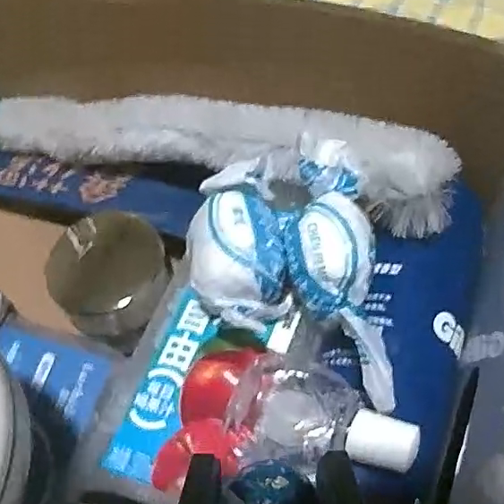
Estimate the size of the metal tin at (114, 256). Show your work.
Real size ≈ 5.1 cm
Edges: (77, 331), (136, 214)
Apparent size = sqrt((136 - 77)^2 + (331 - 214)^2) = 131 px
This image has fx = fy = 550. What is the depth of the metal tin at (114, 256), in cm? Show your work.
Depth = focal length * real size / apparent size = 550 * 5.1 / 131 = 21.4 cm
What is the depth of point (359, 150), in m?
0.175
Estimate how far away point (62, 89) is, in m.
0.243
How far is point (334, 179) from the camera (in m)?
0.173
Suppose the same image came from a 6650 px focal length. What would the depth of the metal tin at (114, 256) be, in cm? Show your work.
Depth = focal length * real size / apparent size = 6650 * 5.1 / 131 = 258.9 cm
